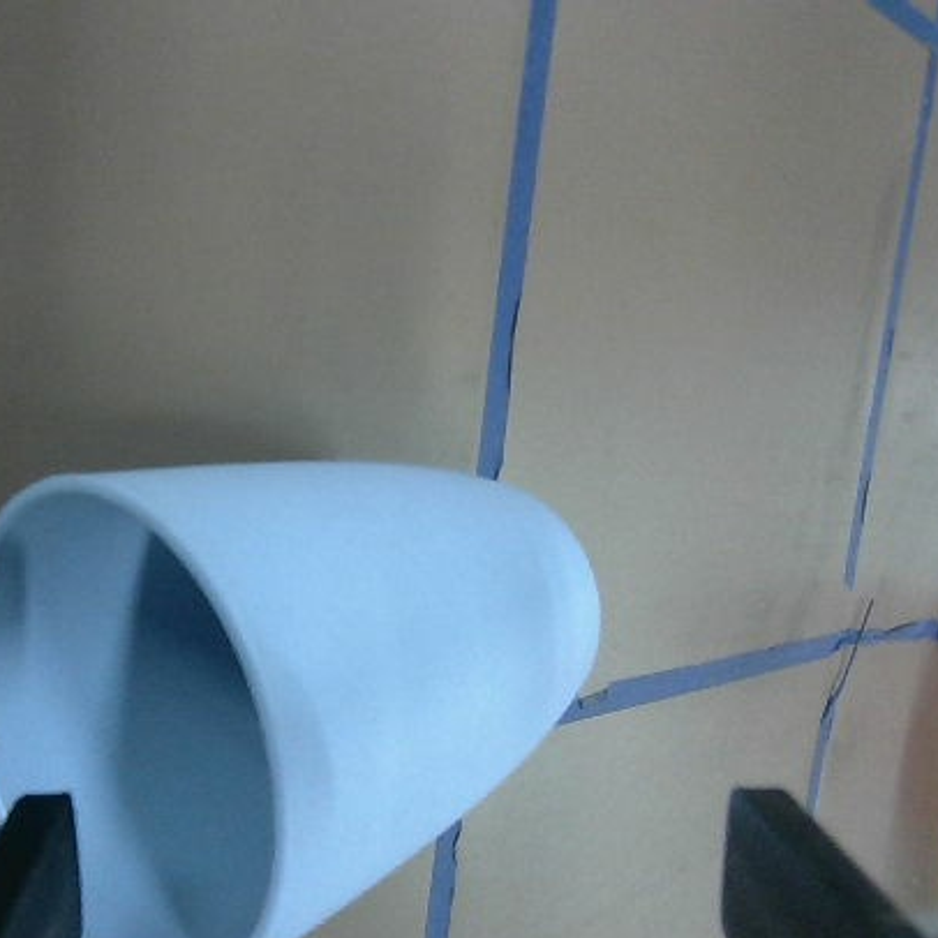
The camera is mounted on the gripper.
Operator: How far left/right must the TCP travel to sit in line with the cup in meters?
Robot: Left 0.017 meters.
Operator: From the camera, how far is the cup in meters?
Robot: 0.141 meters.
